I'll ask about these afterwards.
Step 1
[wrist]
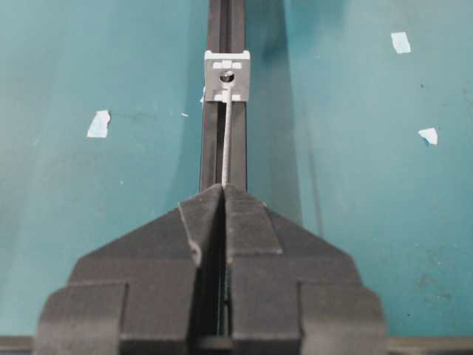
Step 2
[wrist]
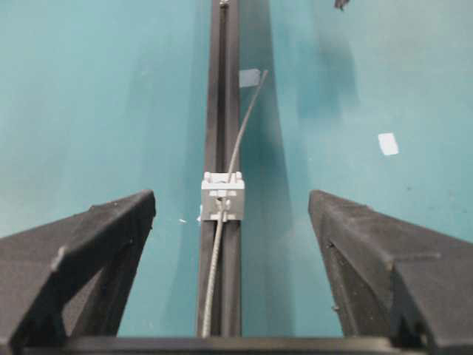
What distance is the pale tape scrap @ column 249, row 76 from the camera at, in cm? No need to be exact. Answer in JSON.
{"value_cm": 35}
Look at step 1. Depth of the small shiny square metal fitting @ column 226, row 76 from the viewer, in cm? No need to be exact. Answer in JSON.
{"value_cm": 21}
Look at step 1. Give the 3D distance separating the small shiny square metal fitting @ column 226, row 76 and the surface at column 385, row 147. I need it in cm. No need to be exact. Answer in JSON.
{"value_cm": 10}
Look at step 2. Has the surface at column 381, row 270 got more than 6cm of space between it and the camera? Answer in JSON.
{"value": true}
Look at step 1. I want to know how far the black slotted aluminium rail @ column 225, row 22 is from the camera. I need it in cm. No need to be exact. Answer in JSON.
{"value_cm": 25}
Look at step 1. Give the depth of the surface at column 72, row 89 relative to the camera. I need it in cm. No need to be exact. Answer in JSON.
{"value_cm": 27}
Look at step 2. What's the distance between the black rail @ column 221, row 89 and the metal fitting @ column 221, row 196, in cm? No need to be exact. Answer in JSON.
{"value_cm": 10}
